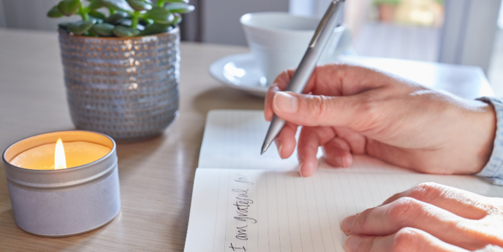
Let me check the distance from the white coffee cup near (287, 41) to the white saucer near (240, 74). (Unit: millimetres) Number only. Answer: 88
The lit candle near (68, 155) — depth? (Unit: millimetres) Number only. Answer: 351
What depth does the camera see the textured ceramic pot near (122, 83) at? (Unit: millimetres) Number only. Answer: 409
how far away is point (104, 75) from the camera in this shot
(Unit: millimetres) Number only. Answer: 406
